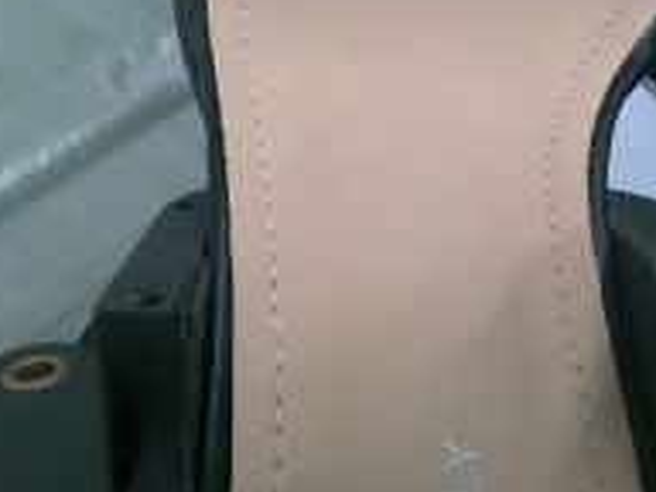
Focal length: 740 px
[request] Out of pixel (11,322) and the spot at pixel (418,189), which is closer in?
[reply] The spot at pixel (418,189)
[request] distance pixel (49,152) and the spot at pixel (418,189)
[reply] Around 12.3 inches
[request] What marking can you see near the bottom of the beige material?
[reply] A small, pale silvery mark
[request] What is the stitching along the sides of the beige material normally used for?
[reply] It is normally used to hold layers of material together.
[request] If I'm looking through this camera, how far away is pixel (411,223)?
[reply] Around 3.6 inches
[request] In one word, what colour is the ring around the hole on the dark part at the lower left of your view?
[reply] Gold
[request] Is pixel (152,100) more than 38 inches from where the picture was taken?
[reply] No
